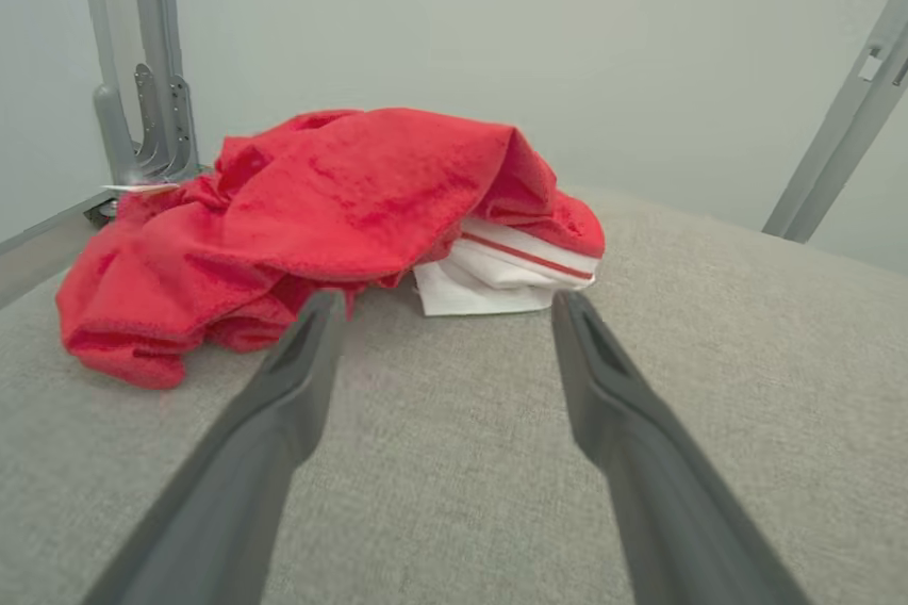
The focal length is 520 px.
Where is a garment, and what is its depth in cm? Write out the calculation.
Location: (326, 191)
Edges: (59, 289), (555, 184)
Span in pixels = sqrt((555 - 59)^2 + (289 - 184)^2) = 507 px
Real span ≈ 22.5 cm
Distance = focal length * real span / span in pixels = 520 * 22.5 / 507 = 23.1 cm
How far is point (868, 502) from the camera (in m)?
0.215
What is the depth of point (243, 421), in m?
0.077
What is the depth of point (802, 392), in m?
0.262
